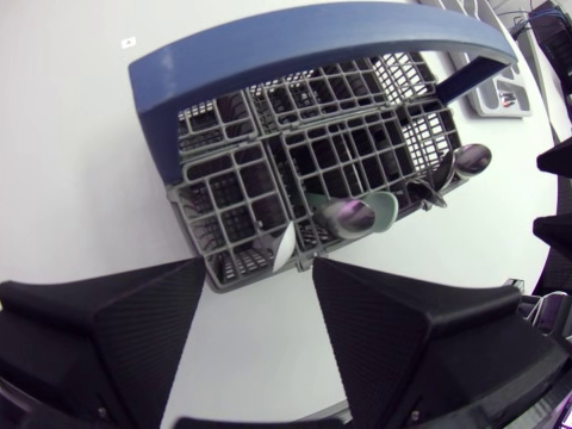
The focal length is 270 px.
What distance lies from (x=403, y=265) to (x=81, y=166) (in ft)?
1.26

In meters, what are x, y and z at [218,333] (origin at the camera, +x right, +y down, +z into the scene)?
(-0.066, 0.123, 0.252)

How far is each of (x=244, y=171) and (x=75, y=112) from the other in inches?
9.33

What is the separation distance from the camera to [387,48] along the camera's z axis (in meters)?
0.06

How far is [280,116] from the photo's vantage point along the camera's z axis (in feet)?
0.49

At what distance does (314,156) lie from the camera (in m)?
0.15

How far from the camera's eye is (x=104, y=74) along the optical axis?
0.23 meters

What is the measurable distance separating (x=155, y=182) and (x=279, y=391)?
0.27 metres

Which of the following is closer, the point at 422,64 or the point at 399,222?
the point at 422,64

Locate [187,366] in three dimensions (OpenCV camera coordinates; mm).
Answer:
(-100, 165, 242)

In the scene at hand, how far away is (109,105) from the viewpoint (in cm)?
23.0

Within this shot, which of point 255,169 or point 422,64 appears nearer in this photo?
point 255,169

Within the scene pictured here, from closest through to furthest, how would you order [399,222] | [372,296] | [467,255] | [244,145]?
[372,296] → [244,145] → [399,222] → [467,255]

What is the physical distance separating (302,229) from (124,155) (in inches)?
8.00

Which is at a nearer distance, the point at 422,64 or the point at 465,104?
the point at 422,64

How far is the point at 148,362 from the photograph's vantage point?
0.207ft

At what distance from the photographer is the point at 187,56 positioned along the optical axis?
5.2 cm

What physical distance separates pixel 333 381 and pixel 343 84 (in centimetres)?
31.4

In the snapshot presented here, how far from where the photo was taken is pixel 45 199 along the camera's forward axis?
8.20 inches

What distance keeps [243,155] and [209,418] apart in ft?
0.99

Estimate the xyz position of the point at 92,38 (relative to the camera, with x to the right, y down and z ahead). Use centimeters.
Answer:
(-24.1, -22.1, 22.1)

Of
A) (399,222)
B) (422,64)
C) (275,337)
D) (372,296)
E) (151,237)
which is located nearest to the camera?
(372,296)

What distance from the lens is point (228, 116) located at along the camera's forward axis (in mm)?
149
